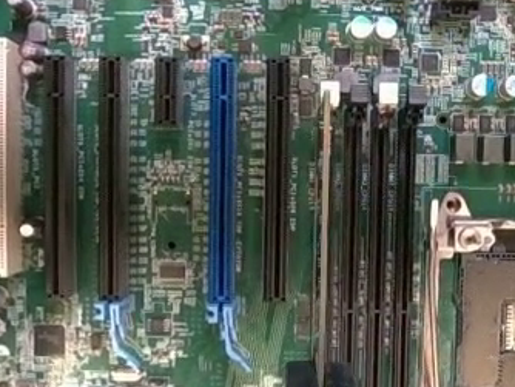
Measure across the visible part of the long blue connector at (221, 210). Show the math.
Physical size ≈ 10.8 cm
Endpoints: (214, 58), (229, 359)
Size in the image = √((229 - 214)² + (359 - 58)²) = 301 px
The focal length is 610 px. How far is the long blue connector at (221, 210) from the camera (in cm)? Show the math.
Distance from the camera = focal length · physical size / size in the image = 610 · 10.8 / 301 = 21.9 cm
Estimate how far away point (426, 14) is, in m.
0.227
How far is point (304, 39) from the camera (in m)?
0.227
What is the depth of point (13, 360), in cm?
23.1
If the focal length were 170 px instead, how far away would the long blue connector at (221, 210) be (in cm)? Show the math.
Distance from the camera = focal length · physical size / size in the image = 170 · 10.8 / 301 = 6.1 cm
